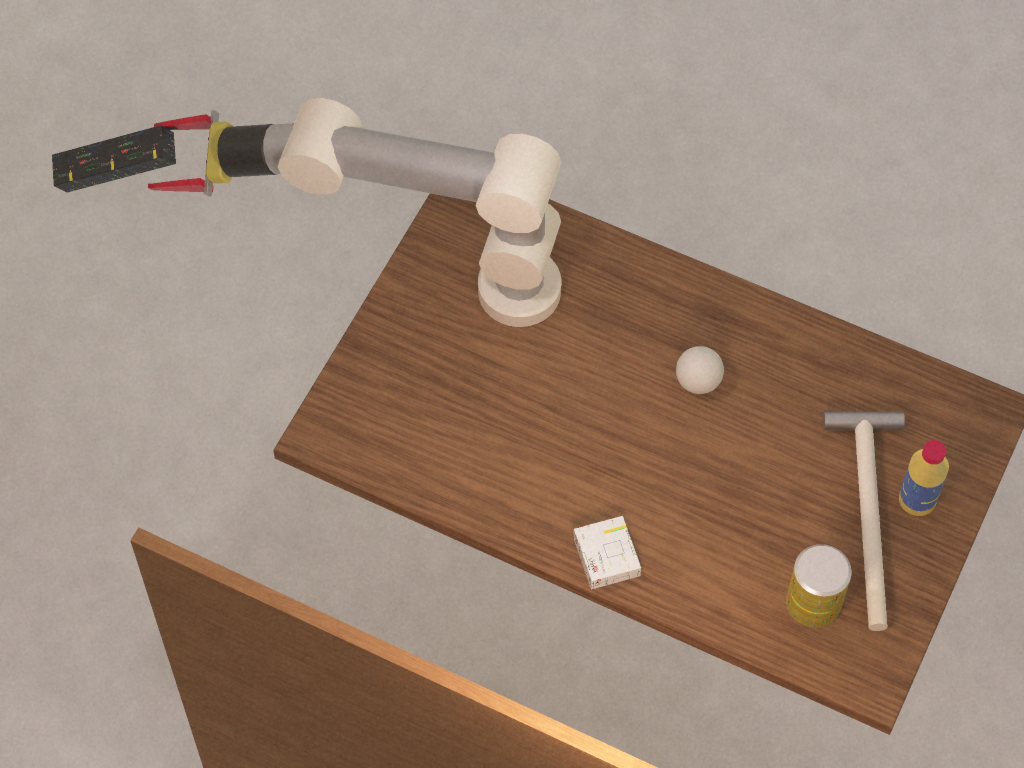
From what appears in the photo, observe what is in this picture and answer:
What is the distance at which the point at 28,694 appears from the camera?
3.924 m

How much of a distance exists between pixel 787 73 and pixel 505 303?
4.686ft

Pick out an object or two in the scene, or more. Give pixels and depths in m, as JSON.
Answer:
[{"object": "hammer", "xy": [868, 498], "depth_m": 3.190}, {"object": "box", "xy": [114, 159], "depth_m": 3.340}]

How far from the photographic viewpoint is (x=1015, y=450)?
415.6 cm

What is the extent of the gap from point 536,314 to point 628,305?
140mm

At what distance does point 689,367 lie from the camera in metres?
3.248

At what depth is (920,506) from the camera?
3180 mm

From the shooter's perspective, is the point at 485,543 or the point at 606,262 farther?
the point at 606,262

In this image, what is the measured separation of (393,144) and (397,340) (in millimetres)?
311

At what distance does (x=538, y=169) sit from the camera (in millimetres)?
3099

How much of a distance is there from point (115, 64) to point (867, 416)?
1.933 m

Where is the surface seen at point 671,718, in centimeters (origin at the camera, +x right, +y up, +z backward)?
(26.5, -55.6, -390.9)

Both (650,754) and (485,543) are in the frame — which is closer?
(485,543)

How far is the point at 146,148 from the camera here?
3323 mm

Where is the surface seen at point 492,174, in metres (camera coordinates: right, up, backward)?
(-0.026, 0.277, -3.102)

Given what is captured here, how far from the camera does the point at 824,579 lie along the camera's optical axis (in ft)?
9.969

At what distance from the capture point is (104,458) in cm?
414.0

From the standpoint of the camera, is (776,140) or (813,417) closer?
(813,417)
